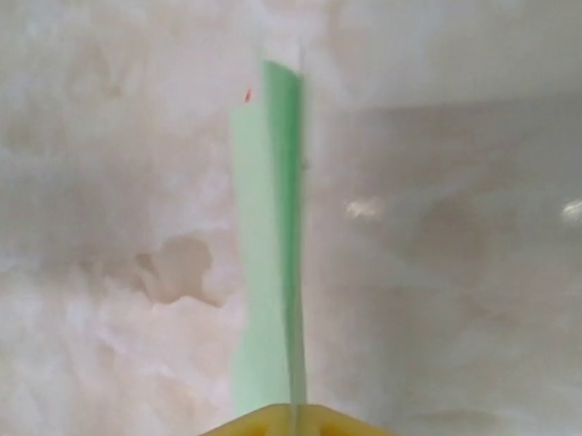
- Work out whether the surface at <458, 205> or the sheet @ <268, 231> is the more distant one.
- The sheet @ <268, 231>.
